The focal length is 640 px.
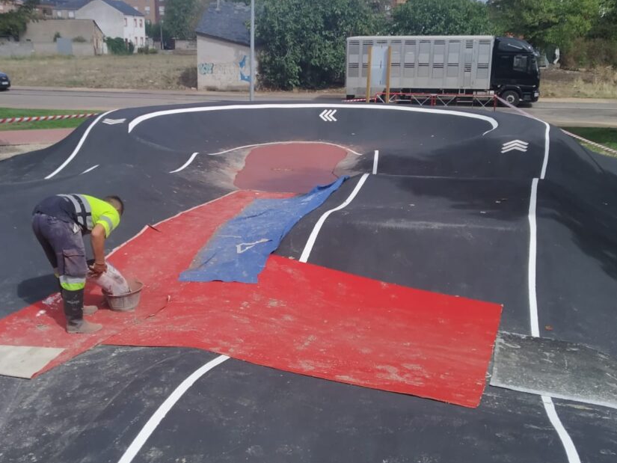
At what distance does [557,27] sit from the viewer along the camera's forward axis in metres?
43.4

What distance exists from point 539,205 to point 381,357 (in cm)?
519

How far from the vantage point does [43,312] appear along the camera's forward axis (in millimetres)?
7415

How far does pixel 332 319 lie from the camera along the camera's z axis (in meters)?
7.43

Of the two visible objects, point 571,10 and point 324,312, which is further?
point 571,10

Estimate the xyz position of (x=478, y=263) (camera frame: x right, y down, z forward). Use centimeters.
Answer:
(231, 44, 884)

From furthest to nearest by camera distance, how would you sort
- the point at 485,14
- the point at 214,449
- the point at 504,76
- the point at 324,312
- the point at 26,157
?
the point at 485,14
the point at 504,76
the point at 26,157
the point at 324,312
the point at 214,449

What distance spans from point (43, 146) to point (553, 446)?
18047 mm

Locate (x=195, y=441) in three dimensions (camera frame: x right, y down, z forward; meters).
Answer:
(-0.81, 1.50, 4.53)

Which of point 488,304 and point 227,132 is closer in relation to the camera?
point 488,304

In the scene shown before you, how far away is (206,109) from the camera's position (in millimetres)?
20267

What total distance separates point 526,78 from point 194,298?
27.4 metres

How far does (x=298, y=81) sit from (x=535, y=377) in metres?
35.6

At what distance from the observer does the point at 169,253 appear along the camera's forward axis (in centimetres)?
952

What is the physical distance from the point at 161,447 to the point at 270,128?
54.6 feet

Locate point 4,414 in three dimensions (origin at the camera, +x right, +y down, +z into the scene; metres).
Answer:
(-2.59, 1.56, 5.33)

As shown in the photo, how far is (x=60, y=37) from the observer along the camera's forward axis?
2744 inches

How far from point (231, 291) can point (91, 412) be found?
311 cm

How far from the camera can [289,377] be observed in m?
5.51

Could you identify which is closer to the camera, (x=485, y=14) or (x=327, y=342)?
(x=327, y=342)

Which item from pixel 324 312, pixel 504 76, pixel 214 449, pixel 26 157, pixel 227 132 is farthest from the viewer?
pixel 504 76

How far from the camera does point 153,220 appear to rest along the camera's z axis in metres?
10.8

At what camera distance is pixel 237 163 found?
16.4 m
